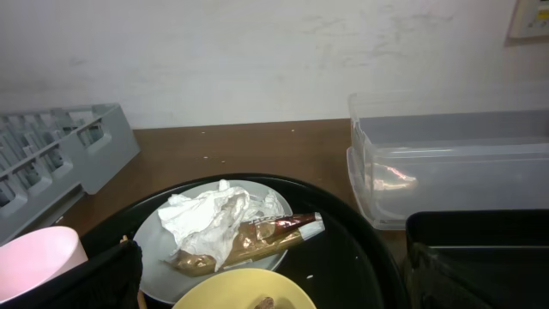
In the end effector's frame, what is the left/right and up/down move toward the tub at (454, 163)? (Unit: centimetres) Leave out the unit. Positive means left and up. [-17.7, -5.0]
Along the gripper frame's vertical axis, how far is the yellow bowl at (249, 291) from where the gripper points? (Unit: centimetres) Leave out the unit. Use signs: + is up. -12.5
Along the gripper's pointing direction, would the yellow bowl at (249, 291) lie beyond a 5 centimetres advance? Yes.
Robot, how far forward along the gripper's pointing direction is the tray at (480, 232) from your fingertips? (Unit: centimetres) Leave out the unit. 14.9
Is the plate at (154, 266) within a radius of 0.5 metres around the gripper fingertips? Yes.
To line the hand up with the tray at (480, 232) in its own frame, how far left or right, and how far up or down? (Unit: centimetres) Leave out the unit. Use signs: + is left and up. [-20.9, -11.6]
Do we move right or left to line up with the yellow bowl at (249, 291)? left
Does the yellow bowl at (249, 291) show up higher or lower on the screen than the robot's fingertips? Lower.
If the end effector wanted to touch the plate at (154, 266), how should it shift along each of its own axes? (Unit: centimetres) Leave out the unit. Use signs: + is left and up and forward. [12.8, -16.4, 14.9]
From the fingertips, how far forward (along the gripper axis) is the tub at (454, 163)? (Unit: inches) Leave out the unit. 6.7
